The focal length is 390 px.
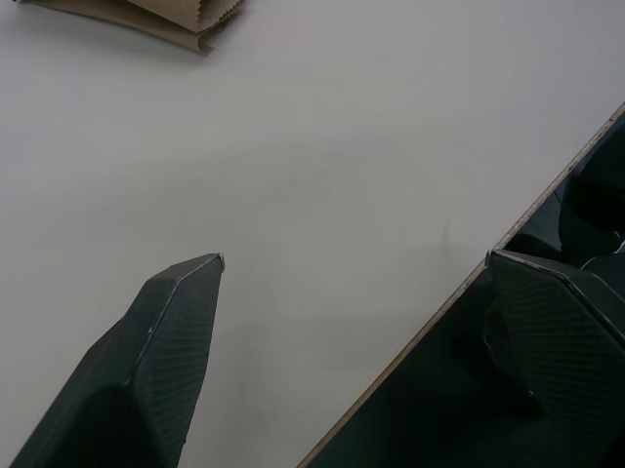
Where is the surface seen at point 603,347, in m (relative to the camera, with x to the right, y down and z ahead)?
(0.046, 0.018, 0.061)

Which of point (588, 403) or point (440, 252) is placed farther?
point (440, 252)

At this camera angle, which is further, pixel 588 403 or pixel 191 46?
pixel 191 46

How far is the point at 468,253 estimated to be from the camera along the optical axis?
0.391 feet

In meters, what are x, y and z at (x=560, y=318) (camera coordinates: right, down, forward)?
(0.046, 0.016, 0.071)

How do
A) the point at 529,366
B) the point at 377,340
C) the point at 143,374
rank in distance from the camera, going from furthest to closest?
the point at 377,340
the point at 529,366
the point at 143,374

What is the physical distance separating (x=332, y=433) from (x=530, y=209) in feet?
0.303

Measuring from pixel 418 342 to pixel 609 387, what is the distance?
5.5 centimetres

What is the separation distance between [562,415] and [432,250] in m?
0.059

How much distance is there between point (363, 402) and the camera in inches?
4.16

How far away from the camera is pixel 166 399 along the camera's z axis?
0.064m

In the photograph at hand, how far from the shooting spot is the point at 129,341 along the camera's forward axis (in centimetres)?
6.0

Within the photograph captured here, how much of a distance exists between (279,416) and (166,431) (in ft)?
0.140

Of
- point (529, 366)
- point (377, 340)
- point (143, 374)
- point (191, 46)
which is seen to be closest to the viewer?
point (143, 374)

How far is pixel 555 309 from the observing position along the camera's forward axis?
0.238 feet

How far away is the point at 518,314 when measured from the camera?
86 millimetres

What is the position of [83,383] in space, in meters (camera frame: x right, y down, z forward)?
(-0.034, 0.022, 0.056)

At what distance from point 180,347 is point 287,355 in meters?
0.042

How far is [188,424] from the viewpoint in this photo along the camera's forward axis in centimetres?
7.3

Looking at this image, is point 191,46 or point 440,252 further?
point 191,46

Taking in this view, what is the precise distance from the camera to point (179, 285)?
72 mm

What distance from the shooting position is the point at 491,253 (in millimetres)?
101

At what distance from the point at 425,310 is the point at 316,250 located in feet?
0.125
